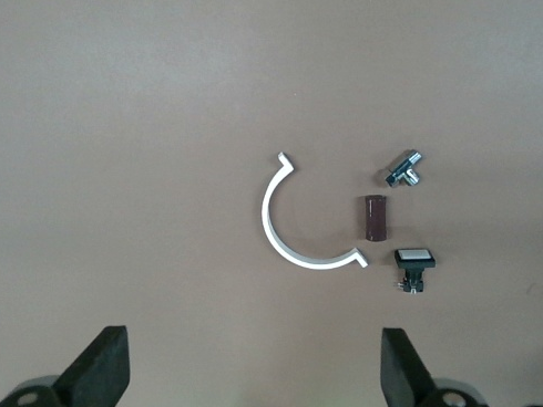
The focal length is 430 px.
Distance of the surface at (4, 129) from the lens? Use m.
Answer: 0.634 m
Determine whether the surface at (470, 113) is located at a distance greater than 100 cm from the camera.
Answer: nope
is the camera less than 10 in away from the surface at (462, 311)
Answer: nope
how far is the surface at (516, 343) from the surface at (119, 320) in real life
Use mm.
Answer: 612 mm
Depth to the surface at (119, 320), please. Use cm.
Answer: 68.7 cm
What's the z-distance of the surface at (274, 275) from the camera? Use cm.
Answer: 64.8 cm
